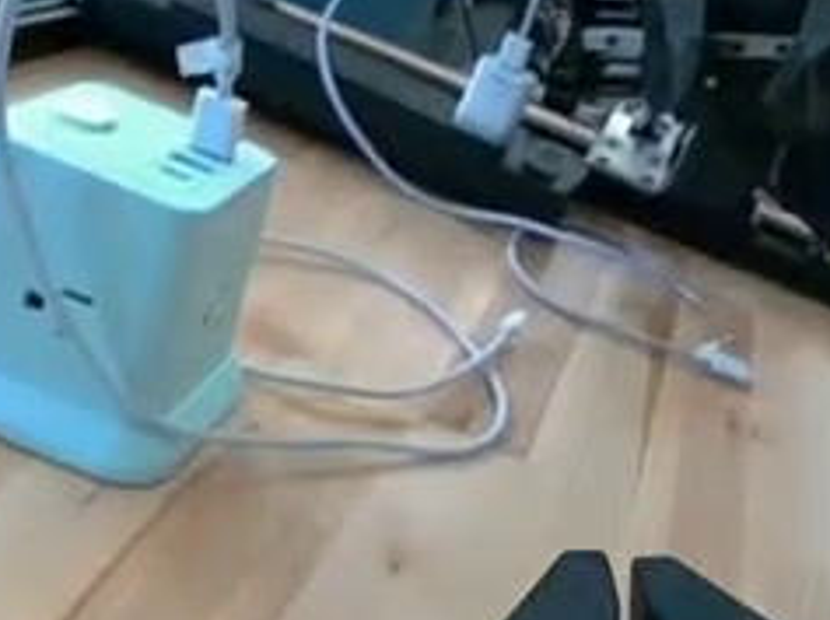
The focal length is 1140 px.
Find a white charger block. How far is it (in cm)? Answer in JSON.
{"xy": [148, 208], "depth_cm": 29.7}
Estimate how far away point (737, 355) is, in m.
0.57
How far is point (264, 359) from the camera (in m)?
0.41
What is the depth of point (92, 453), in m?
0.33
